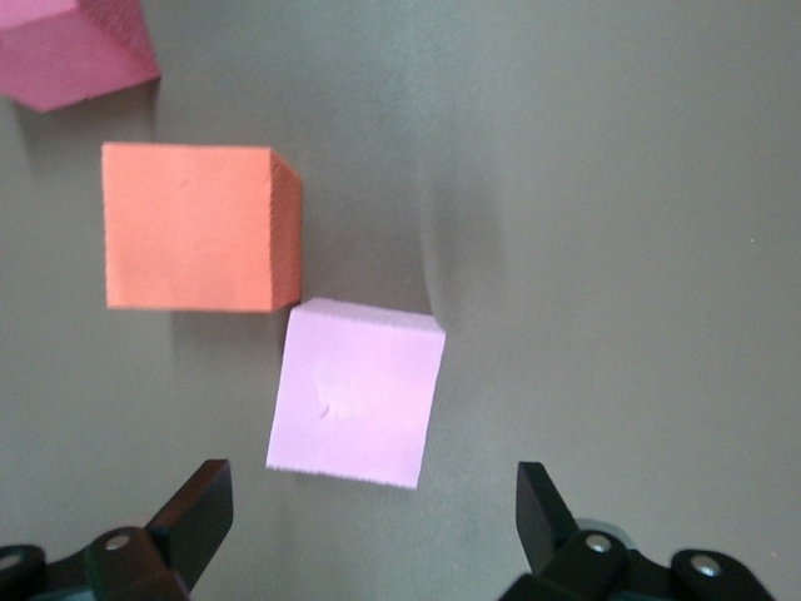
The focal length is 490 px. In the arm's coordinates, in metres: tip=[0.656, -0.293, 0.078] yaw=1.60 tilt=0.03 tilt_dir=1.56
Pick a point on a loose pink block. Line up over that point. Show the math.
Loose pink block: pixel (357, 391)
Going straight down, the gripper lands at: (375, 461)
Gap right in the picture: about -0.006 m
Gap up in the picture: about 0.027 m
Picture right, in the arm's axes = (cos(yaw), sin(yaw)) = (cos(1.60), sin(1.60)) = (-0.029, 1.000)
Picture up, in the arm's axes = (-sin(yaw), cos(yaw)) = (-1.000, -0.029)
Move = gap right * picture right + gap up * picture up = -0.006 * (-0.029, 1.000) + 0.027 * (-1.000, -0.029) = (-0.027, -0.007) m
Target = tip + move = (0.656, -0.293) + (-0.027, -0.007) = (0.629, -0.300) m
Distance to move = sqrt((-0.027)^2 + (-0.007)^2) = 0.028 m
Lined up to begin with (within 0.02 m)? 0.028 >= 0.02, so no
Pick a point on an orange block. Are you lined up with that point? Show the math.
Orange block: pixel (188, 244)
Going straight down, the gripper lands at: (375, 461)
Gap right in the picture: about -0.067 m
Gap up in the picture: about 0.084 m
Picture right, in the arm's axes = (cos(yaw), sin(yaw)) = (cos(1.60), sin(1.60)) = (-0.029, 1.000)
Picture up, in the arm's axes = (-sin(yaw), cos(yaw)) = (-1.000, -0.029)
Move = gap right * picture right + gap up * picture up = -0.067 * (-0.029, 1.000) + 0.084 * (-1.000, -0.029) = (-0.082, -0.069) m
Target = tip + move = (0.656, -0.293) + (-0.082, -0.069) = (0.574, -0.362) m
Distance to move = sqrt((-0.082)^2 + (-0.069)^2) = 0.107 m
Lined up (within 0.02 m)? 0.107 >= 0.02, so no
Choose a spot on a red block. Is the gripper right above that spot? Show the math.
Red block: pixel (63, 51)
Going straight down, the gripper lands at: (375, 461)
Gap right in the picture: about -0.119 m
Gap up in the picture: about 0.162 m
Picture right, in the arm's axes = (cos(yaw), sin(yaw)) = (cos(1.60), sin(1.60)) = (-0.029, 1.000)
Picture up, in the arm's axes = (-sin(yaw), cos(yaw)) = (-1.000, -0.029)
Move = gap right * picture right + gap up * picture up = -0.119 * (-0.029, 1.000) + 0.162 * (-1.000, -0.029) = (-0.159, -0.124) m
Target = tip + move = (0.656, -0.293) + (-0.159, -0.124) = (0.497, -0.417) m
Distance to move = sqrt((-0.159)^2 + (-0.124)^2) = 0.202 m
Lined up (within 0.02 m)? 0.202 >= 0.02, so no
